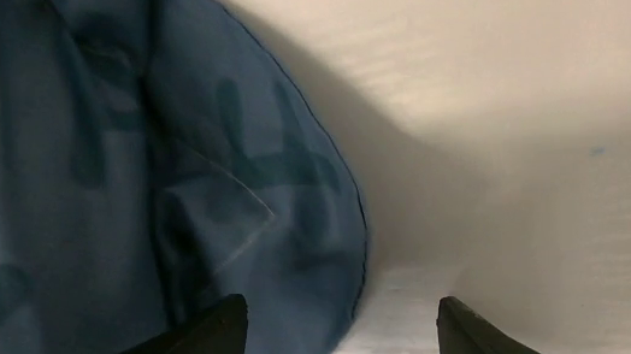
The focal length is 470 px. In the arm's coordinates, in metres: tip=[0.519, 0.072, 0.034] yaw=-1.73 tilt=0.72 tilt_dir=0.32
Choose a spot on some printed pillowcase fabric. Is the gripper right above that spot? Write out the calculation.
Printed pillowcase fabric: pixel (153, 175)
Where the gripper would land: (354, 296)
Error right in the picture ≈ -0.070 m
Error up in the picture ≈ 0.039 m
Picture right, in the arm's axes = (cos(yaw), sin(yaw)) = (cos(-1.73), sin(-1.73)) = (-0.159, -0.987)
Picture up, in the arm's axes = (-sin(yaw), cos(yaw)) = (0.987, -0.159)
Move = error right × picture right + error up × picture up = -0.070 × (-0.159, -0.987) + 0.039 × (0.987, -0.159) = (0.050, 0.063) m
New position = tip + move = (0.519, 0.072) + (0.050, 0.063) = (0.569, 0.135) m
Length of the move = √(0.050² + 0.063²) = 0.080 m
Lined up (within 0.02 m)? 0.080 ≥ 0.02, so no
